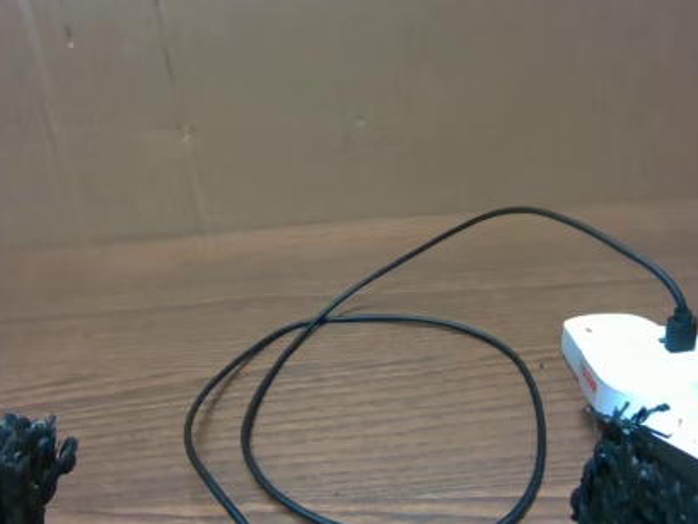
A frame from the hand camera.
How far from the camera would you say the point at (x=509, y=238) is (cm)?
56.8 centimetres
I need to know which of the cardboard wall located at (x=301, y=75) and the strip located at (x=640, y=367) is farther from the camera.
the cardboard wall
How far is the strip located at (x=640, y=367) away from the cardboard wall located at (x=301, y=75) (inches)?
16.6 inches
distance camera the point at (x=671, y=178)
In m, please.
0.624 metres
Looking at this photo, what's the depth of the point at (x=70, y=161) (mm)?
608 millimetres
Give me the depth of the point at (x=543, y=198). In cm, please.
63.4 centimetres
